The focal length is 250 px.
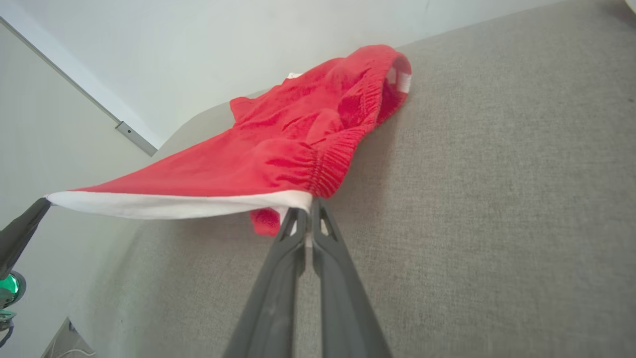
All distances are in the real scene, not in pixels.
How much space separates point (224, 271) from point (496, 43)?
31.3 centimetres

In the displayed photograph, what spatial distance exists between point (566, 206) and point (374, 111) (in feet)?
0.39

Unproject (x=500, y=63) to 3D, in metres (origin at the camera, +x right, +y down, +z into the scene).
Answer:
(0.149, -0.094, 0.197)

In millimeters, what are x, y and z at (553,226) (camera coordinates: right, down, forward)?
(117, 24, 119)

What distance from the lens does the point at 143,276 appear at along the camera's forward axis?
26.0 centimetres

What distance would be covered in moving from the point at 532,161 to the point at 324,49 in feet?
1.61

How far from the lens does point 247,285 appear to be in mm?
187

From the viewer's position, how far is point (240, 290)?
18.7 centimetres

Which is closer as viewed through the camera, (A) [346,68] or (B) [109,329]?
(A) [346,68]

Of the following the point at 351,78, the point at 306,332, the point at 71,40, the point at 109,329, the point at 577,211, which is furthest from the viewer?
the point at 71,40

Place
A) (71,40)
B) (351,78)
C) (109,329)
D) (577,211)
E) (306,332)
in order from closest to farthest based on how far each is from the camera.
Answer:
1. (577,211)
2. (306,332)
3. (351,78)
4. (109,329)
5. (71,40)

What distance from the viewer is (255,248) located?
0.20m

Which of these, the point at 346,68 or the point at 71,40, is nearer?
the point at 346,68

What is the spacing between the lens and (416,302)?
0.425 feet

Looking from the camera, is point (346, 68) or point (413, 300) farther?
point (346, 68)

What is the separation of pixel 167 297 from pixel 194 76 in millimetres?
696

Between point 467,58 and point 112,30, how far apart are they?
0.93m

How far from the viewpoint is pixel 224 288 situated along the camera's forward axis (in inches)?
7.72

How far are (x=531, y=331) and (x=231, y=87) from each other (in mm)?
778

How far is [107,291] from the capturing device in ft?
0.93

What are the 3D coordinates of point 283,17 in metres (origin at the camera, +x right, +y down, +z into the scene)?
(-0.073, -0.335, 0.502)

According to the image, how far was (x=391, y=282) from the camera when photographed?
0.14m

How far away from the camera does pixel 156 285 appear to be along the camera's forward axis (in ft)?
0.79
